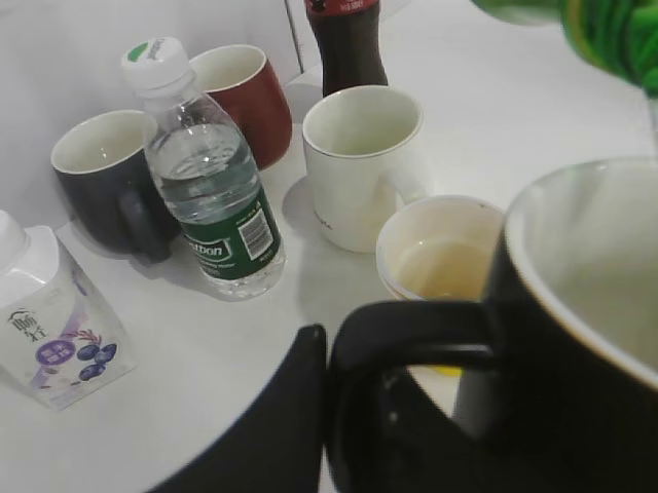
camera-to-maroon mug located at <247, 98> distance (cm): 40.9
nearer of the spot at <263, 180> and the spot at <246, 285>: spot at <246, 285>
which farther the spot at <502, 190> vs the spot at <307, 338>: spot at <502, 190>
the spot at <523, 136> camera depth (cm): 42.3
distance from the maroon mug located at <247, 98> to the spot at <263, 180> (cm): 7.2
